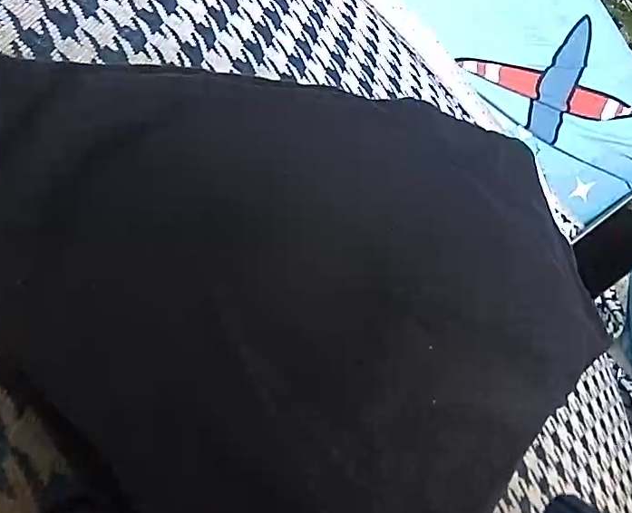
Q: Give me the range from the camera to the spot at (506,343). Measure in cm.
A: About 34.2 centimetres.
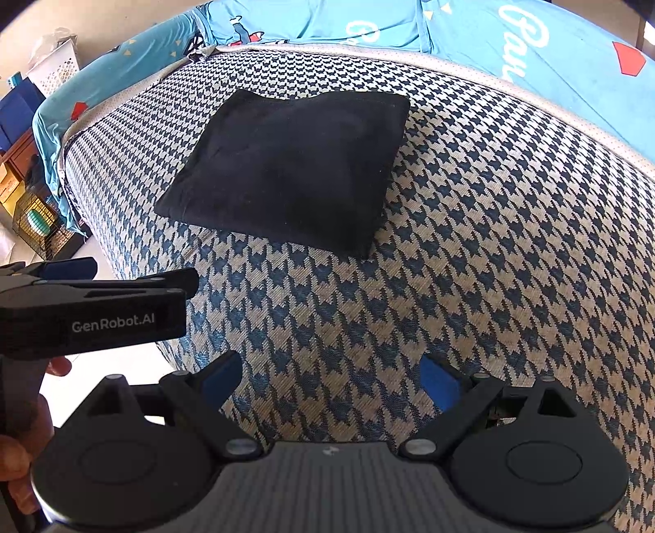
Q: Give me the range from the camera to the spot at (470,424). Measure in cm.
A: About 6.3 centimetres.
